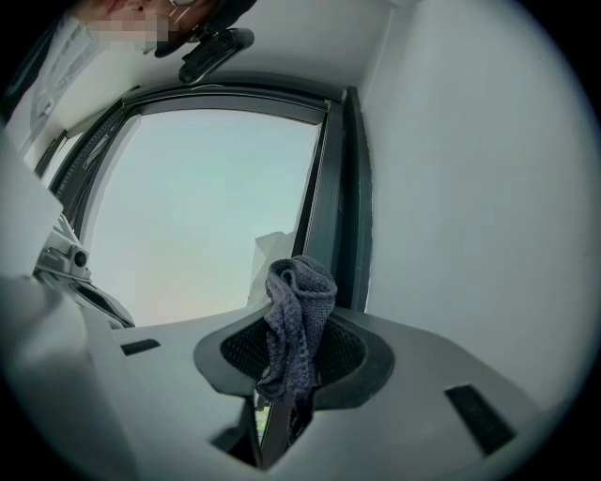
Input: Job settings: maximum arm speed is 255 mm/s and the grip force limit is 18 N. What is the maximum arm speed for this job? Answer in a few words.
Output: 255 mm/s
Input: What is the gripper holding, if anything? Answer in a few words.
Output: A bunched dark grey-blue cloth
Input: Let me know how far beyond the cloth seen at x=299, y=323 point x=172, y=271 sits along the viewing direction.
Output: Approximately 7.0 inches.
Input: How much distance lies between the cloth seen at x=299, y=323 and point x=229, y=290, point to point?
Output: About 9.9 inches, straight-line.
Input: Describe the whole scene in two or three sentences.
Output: A wide-angle view shows a pale gripper holding a bunched, dark grey-blue cloth in front of a large window with a dark frame. A plain pale wall is on the right. Part of a person with a blurred-out face shows at the top left.
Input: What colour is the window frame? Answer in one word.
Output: Black
